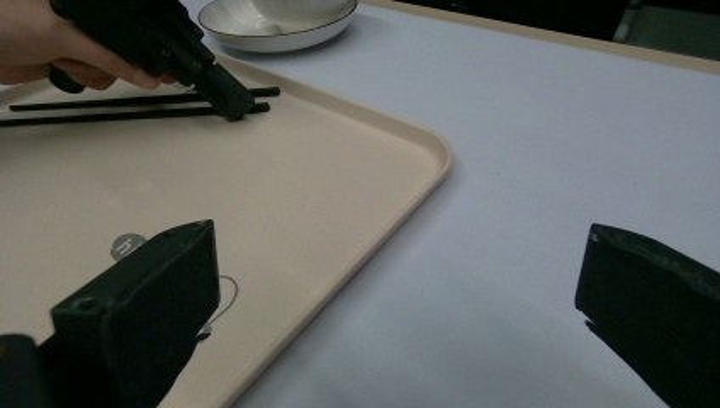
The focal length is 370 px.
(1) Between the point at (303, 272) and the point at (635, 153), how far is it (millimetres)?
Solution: Best guess: 243 mm.
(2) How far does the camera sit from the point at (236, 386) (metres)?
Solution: Roughly 0.148 m from the viewpoint.
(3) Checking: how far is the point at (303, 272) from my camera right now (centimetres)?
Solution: Maybe 19.5 cm.
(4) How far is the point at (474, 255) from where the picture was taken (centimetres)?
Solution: The depth is 20.4 cm.
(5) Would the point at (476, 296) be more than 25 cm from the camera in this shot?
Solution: No.
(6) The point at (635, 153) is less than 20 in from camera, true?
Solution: Yes.
